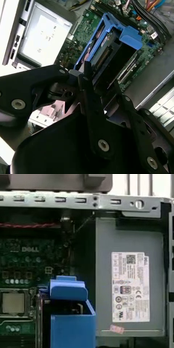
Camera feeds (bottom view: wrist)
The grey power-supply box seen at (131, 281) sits 33.8 cm from the camera.
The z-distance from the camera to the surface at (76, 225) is 44.0 cm.
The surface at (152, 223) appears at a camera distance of 34.5 cm.
